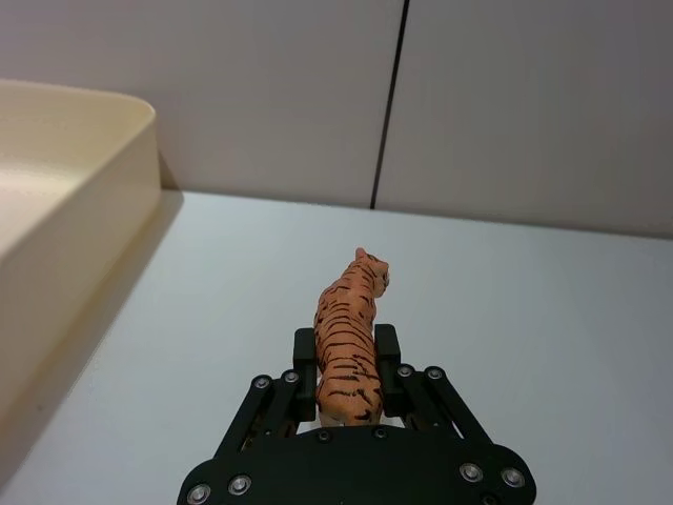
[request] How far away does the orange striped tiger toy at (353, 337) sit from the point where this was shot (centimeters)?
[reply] ~15.8 centimeters
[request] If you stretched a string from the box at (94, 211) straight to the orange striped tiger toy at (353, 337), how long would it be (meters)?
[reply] ~0.170 meters
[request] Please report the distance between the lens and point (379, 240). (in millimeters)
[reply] ~350 millimeters
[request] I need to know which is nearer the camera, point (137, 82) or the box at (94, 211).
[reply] the box at (94, 211)
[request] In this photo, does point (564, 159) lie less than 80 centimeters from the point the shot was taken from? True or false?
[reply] true
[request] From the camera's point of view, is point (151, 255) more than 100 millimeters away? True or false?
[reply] true
